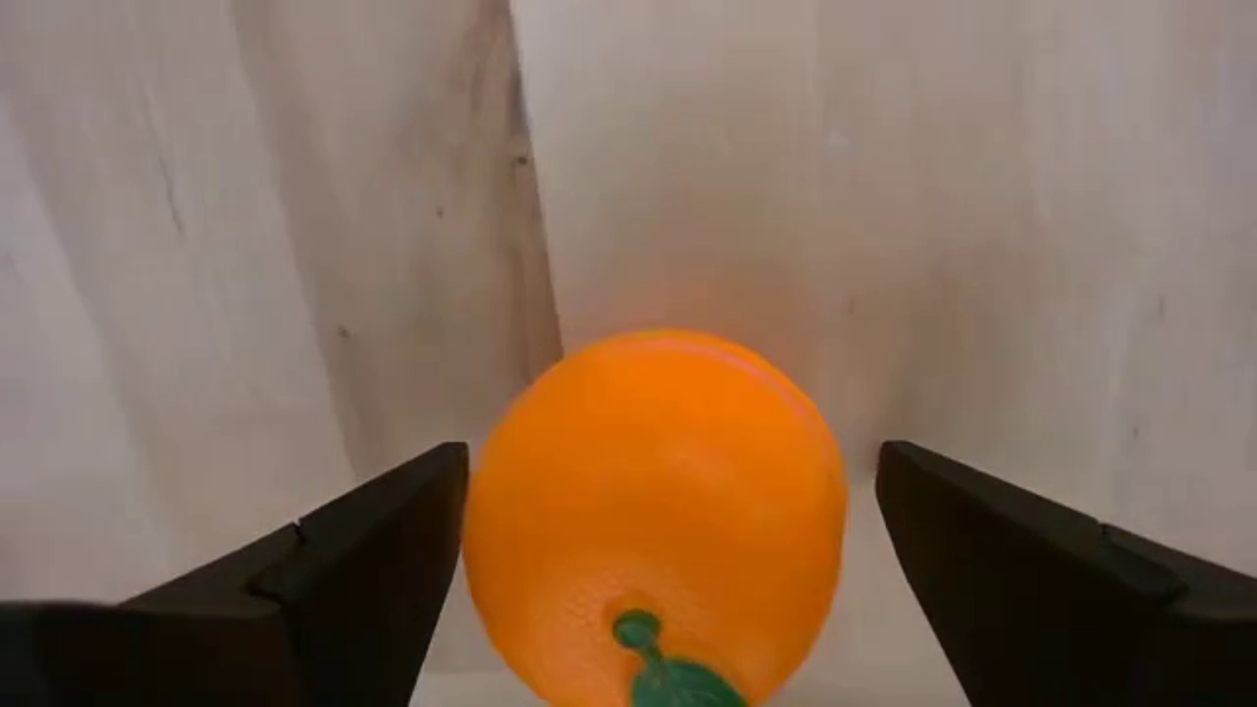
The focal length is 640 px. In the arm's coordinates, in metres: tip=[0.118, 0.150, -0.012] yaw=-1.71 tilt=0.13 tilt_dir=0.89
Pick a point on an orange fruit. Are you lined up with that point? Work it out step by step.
Orange fruit: pixel (656, 499)
Going straight down, the gripper lands at: (688, 467)
Offset right in the picture ~ -0.004 m
Offset up in the picture ~ 0.009 m, after correcting for the viewing angle (in raw pixels, the point is below the landing spot)
Picture right, in the arm's axes = (cos(yaw), sin(yaw)) = (cos(-1.71), sin(-1.71)) = (-0.139, -0.990)
Picture up, in the arm's axes = (-sin(yaw), cos(yaw)) = (0.990, -0.139)
Move = offset right * picture right + offset up * picture up = -0.004 * (-0.139, -0.990) + 0.009 * (0.990, -0.139) = (0.009, 0.003) m
Target = tip + move = (0.118, 0.150) + (0.009, 0.003) = (0.127, 0.153) m
Length of the move = sqrt(0.009**2 + 0.003**2) = 0.009 m
Lined up (within 0.02 m)? 0.009 < 0.02, so yes
